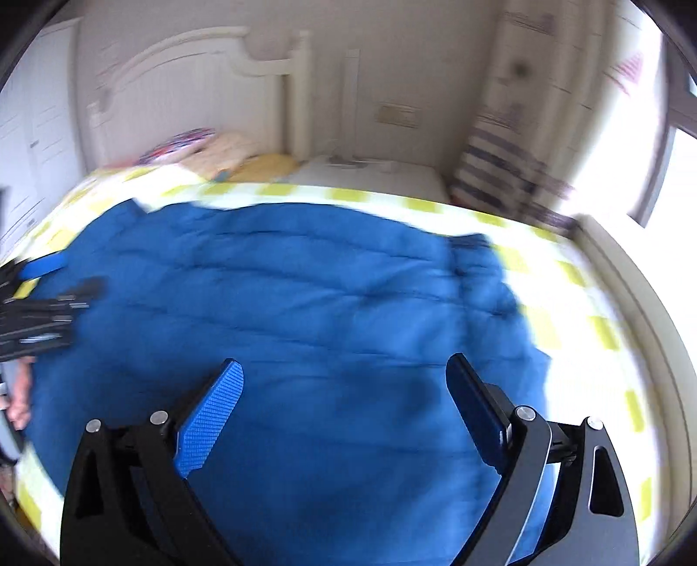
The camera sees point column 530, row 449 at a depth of 50 millimeters.
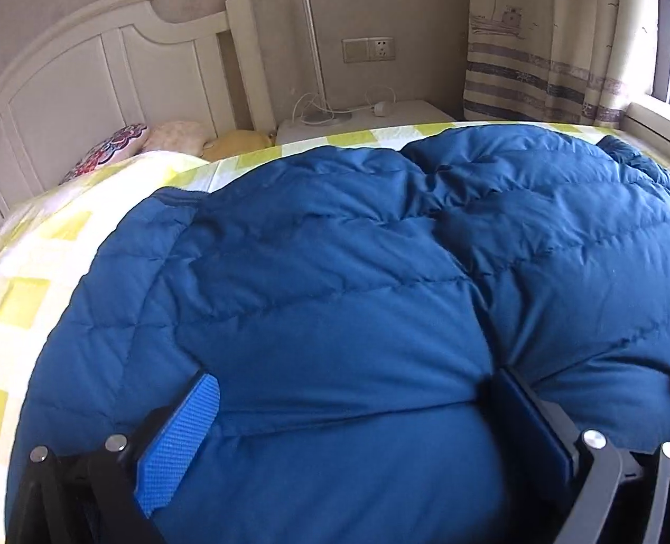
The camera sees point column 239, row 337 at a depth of 123 millimeters.
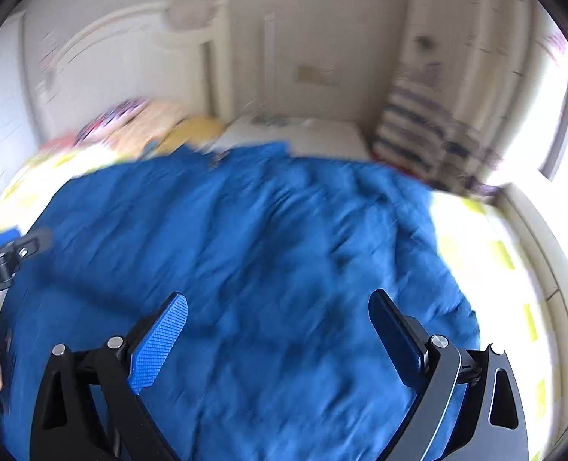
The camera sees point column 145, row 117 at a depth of 738 millimeters.
